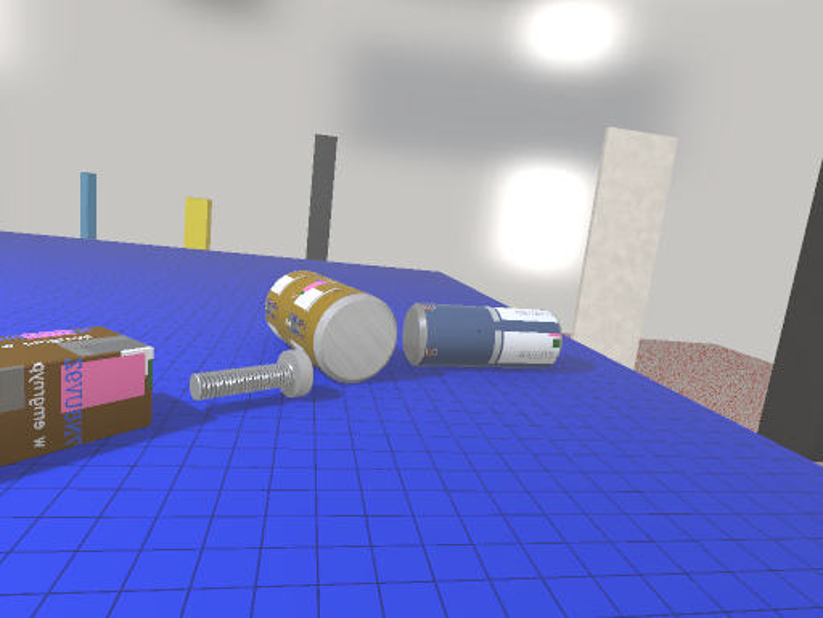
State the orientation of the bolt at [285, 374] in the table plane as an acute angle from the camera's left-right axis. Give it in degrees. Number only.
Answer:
43
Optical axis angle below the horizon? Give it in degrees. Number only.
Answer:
10
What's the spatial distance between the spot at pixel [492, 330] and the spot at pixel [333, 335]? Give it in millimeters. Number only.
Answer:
144
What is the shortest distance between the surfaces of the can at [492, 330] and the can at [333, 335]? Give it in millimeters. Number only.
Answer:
29
